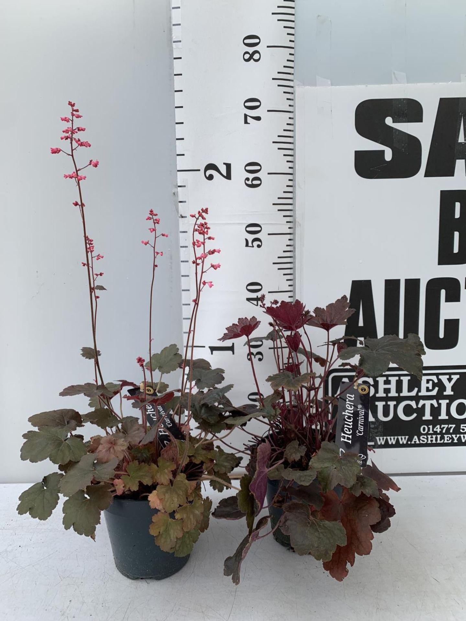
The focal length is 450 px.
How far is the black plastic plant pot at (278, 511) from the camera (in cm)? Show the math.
Opposite edges: (270, 480), (284, 547)
Actual size: about 14.1 cm
Apparent size = sqrt((284 - 270)^2 + (547 - 480)^2) = 68 px
Depth = focal length * actual size / apparent size = 450 * 14.1 / 68 = 93.3 cm
